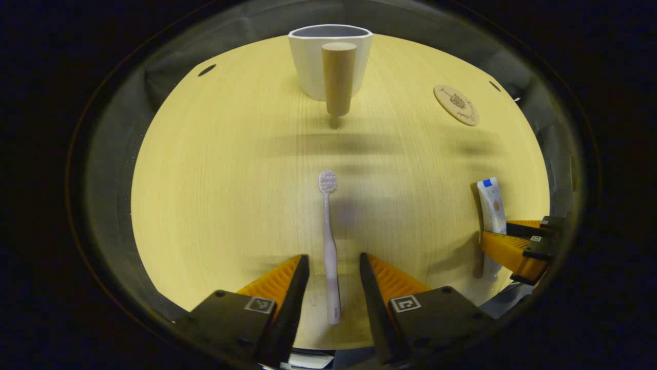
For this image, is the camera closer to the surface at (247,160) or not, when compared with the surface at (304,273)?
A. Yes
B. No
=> B.
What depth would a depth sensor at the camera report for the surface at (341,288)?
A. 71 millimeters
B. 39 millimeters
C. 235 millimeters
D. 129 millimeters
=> D.
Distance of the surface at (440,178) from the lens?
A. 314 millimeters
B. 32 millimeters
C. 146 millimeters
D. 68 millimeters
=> C.
